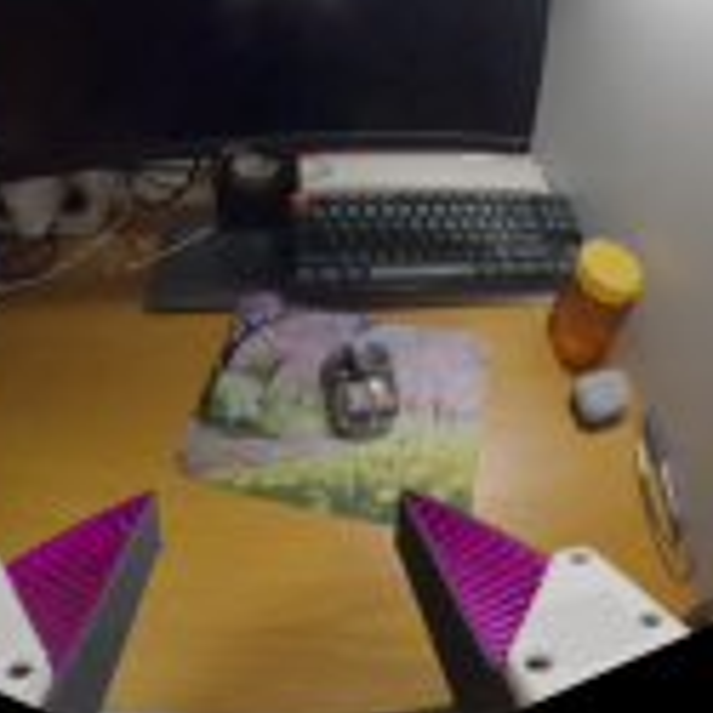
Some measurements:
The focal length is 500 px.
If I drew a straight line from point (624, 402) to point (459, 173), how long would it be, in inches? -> Around 14.2 in.
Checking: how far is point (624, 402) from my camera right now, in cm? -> Around 46.2 cm.
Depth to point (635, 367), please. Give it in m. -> Around 0.489 m.
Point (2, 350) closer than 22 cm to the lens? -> No.
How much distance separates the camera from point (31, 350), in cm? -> Around 48.2 cm.
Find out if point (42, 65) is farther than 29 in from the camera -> No.
